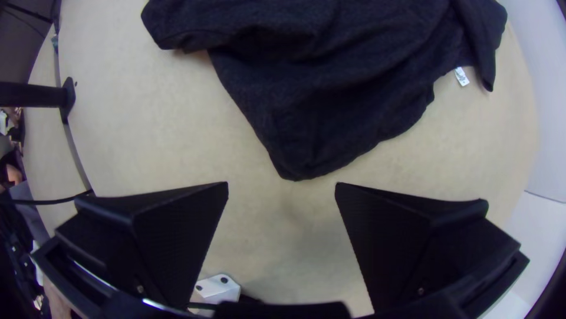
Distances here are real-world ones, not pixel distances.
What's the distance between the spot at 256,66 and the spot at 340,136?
8.1 centimetres
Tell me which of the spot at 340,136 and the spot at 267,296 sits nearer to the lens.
The spot at 340,136
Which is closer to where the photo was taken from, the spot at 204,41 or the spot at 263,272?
The spot at 204,41
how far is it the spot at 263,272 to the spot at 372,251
13.9 centimetres
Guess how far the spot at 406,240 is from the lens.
4.9 centimetres
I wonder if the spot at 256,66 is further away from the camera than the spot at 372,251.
Yes
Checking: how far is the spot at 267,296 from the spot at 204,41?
24.4 centimetres
